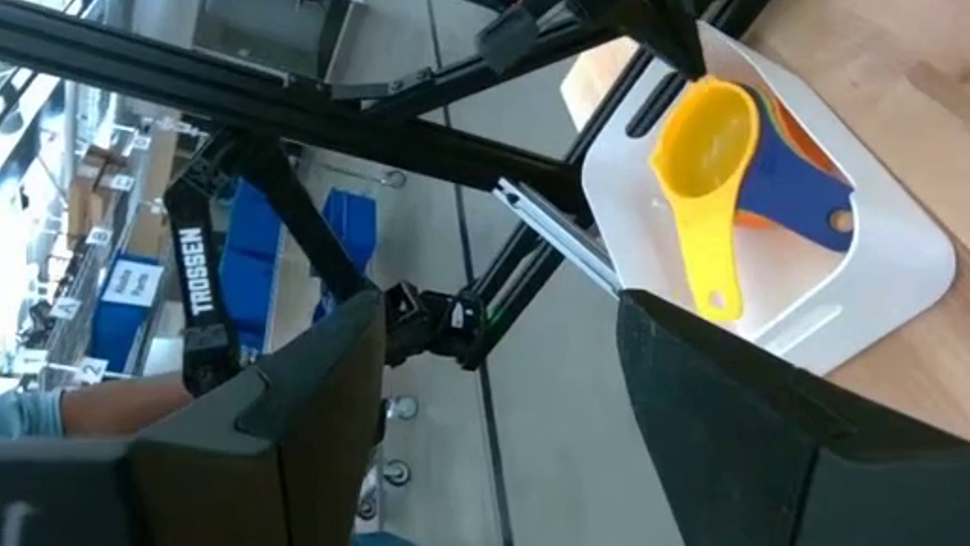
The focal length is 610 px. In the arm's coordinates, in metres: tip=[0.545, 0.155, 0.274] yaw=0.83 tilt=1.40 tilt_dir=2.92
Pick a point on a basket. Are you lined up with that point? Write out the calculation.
Basket: at (889, 273)
Spot straight below the gripper: right of the image
Offset right in the image ~ -0.052 m
Offset up in the image ~ 0.085 m
Image right, in the arm's axes = (cos(yaw), sin(yaw)) = (cos(0.83), sin(0.83)) = (0.675, 0.738)
Image up, in the arm's axes = (-sin(yaw), cos(yaw)) = (-0.738, 0.675)
Move = offset right * image right + offset up * image up = -0.052 * (0.675, 0.738) + 0.085 * (-0.738, 0.675) = (-0.098, 0.019) m
New position = tip + move = (0.545, 0.155) + (-0.098, 0.019) = (0.447, 0.174) m
Length of the move = sqrt((-0.098)**2 + 0.019**2) = 0.100 m
Lined up (within 0.02 m)? 0.100 >= 0.02, so no
